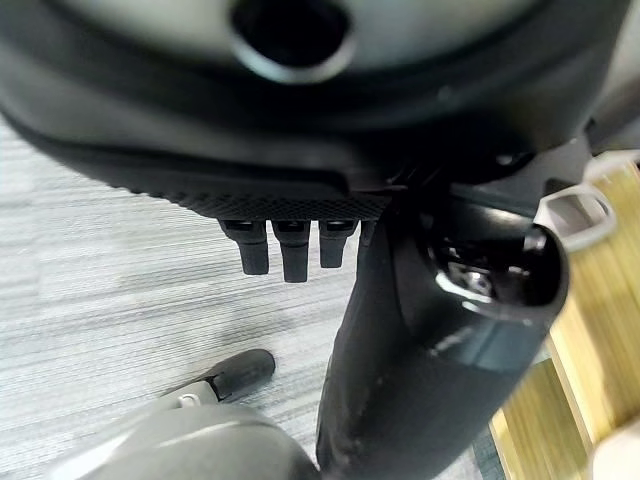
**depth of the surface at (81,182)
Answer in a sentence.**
In this image, the depth of the surface at (81,182) is roughly 54.8 cm.

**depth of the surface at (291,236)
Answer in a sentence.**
In this image, the depth of the surface at (291,236) is roughly 13.6 cm.

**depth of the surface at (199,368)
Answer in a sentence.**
In this image, the depth of the surface at (199,368) is roughly 53.7 cm.

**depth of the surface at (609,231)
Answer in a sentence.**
In this image, the depth of the surface at (609,231) is roughly 45.0 cm.

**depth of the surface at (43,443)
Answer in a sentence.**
In this image, the depth of the surface at (43,443) is roughly 46.8 cm.

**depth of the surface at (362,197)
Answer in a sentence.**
In this image, the depth of the surface at (362,197) is roughly 7.5 cm.

